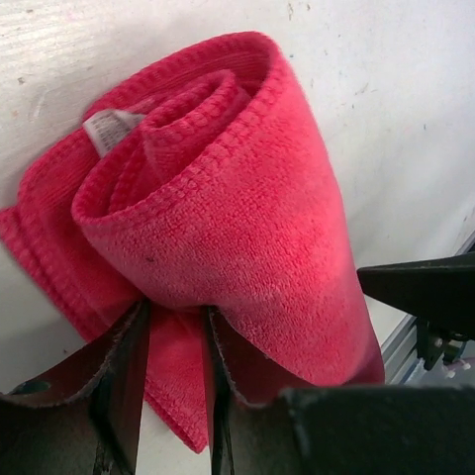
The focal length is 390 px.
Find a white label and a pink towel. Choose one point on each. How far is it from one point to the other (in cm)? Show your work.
White label: pixel (108, 126), depth ≈ 12.4 cm
Pink towel: pixel (192, 197), depth ≈ 10.5 cm
Gap in the image plane ≈ 3.7 cm
Depth gap = 12.4 − 10.5 = 1.9 cm
Total distance = √(gap in the image plane² + depth gap²) = √(3.7² + 1.9²) = 4.2 cm
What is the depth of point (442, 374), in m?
0.439
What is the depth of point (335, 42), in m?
0.213
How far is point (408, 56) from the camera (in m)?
0.269
